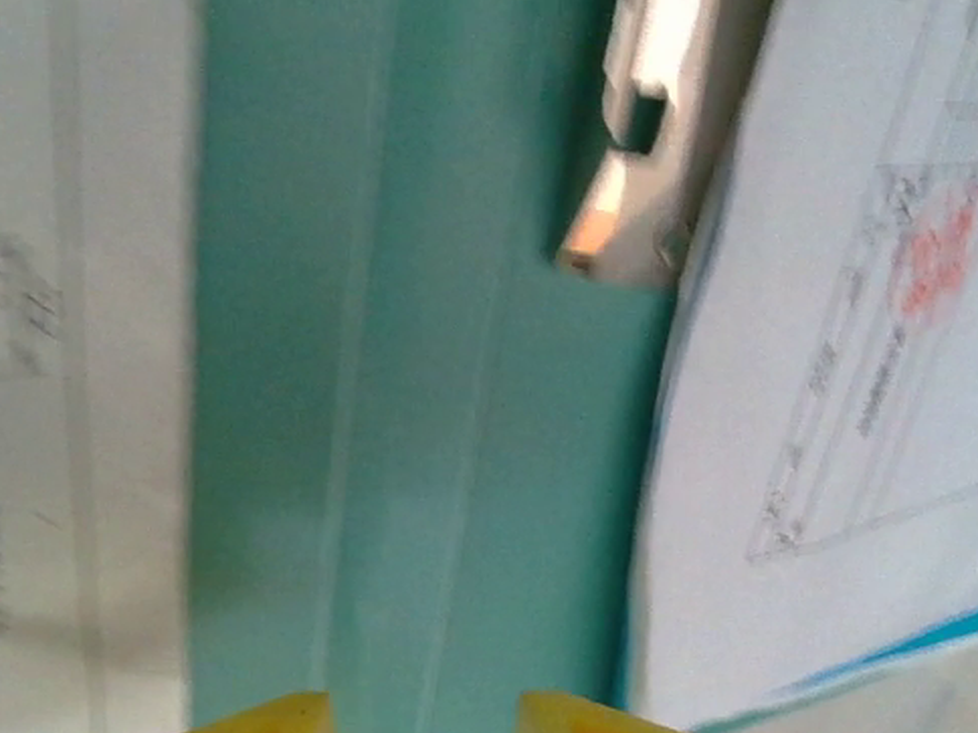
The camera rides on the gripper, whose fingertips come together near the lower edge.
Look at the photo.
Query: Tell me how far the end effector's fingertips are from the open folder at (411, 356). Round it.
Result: The gap is 5 cm.
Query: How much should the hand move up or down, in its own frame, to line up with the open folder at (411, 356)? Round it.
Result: You'd move 4 cm up.
